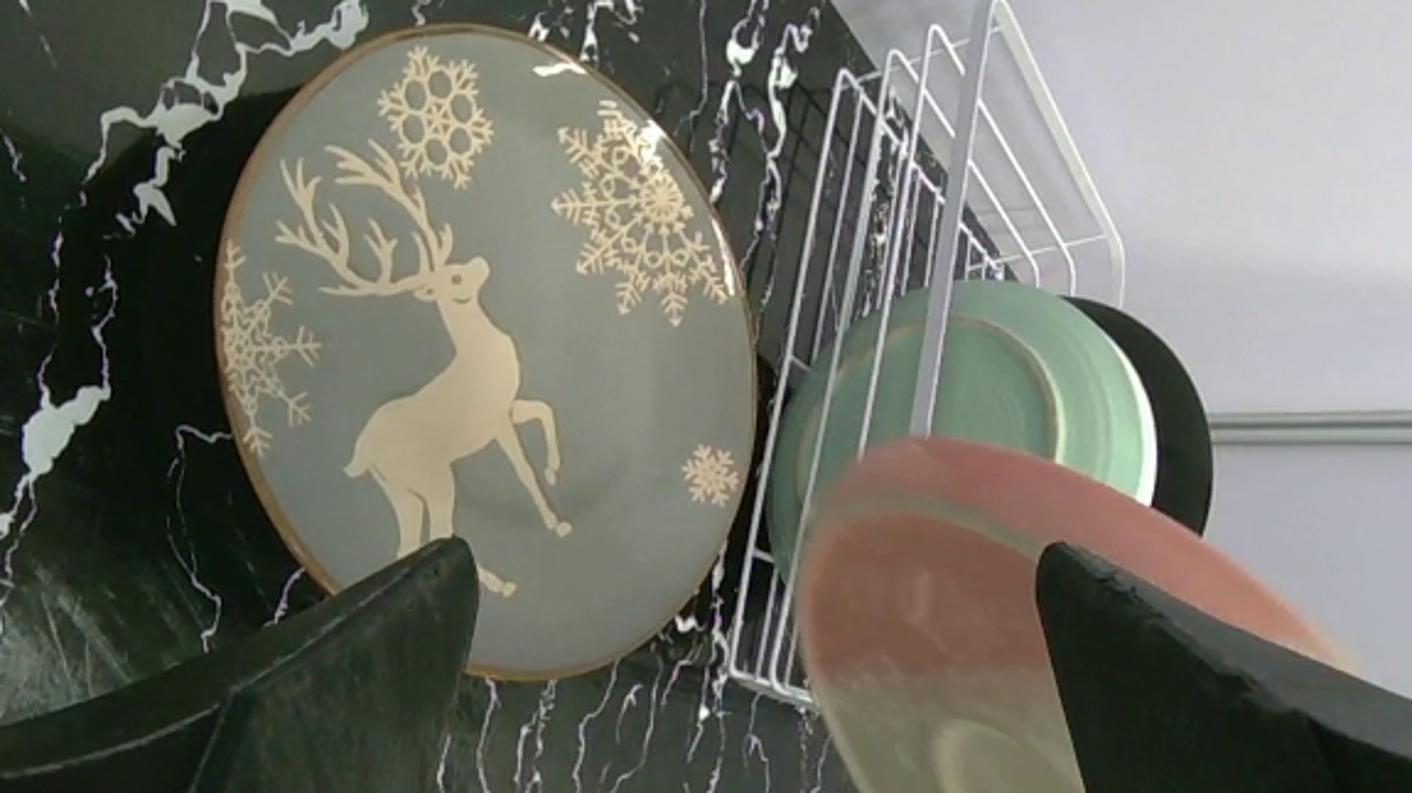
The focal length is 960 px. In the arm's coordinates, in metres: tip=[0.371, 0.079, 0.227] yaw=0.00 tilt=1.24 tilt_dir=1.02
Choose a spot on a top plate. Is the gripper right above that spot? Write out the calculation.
Top plate: at (484, 340)
Going straight down, the gripper lands at: (125, 524)
Offset right in the image ~ 0.084 m
Offset up in the image ~ 0.061 m
Image right, in the arm's axes = (cos(yaw), sin(yaw)) = (cos(0.00), sin(0.00)) = (1.000, 0.000)
Image up, in the arm's axes = (-sin(yaw), cos(yaw)) = (0.000, 1.000)
Move = offset right * image right + offset up * image up = 0.084 * (1.000, 0.000) + 0.061 * (0.000, 1.000) = (0.084, 0.061) m
New position = tip + move = (0.371, 0.079) + (0.084, 0.061) = (0.455, 0.140) m
Length of the move = sqrt(0.084**2 + 0.061**2) = 0.104 m
Lined up (within 0.02 m)? 0.104 >= 0.02, so no
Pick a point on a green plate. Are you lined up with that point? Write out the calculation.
Green plate: at (1035, 381)
Going straight down, the gripper lands at: (125, 524)
Offset right in the image ~ 0.301 m
Offset up in the image ~ 0.064 m
Image right, in the arm's axes = (cos(yaw), sin(yaw)) = (cos(0.00), sin(0.00)) = (1.000, 0.000)
Image up, in the arm's axes = (-sin(yaw), cos(yaw)) = (0.000, 1.000)
Move = offset right * image right + offset up * image up = 0.301 * (1.000, 0.000) + 0.064 * (0.000, 1.000) = (0.301, 0.064) m
New position = tip + move = (0.371, 0.079) + (0.301, 0.064) = (0.672, 0.143) m
Length of the move = sqrt(0.301**2 + 0.064**2) = 0.308 m
Lined up (within 0.02 m)? 0.308 >= 0.02, so no
